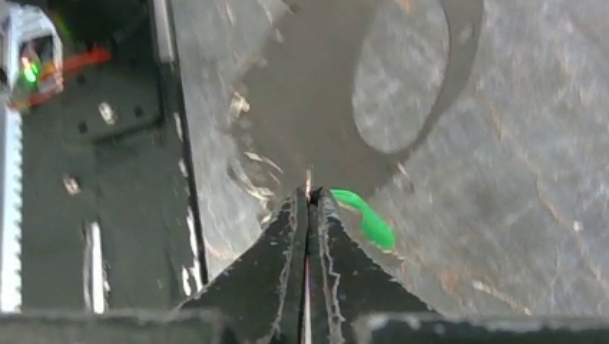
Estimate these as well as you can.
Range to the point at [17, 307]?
Close to 0.385 meters.
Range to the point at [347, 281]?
Close to 0.091 meters.
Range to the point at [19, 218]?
Close to 0.409 meters.
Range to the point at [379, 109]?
Close to 0.394 meters.
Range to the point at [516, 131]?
Close to 0.371 meters.
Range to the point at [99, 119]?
Close to 0.420 meters.
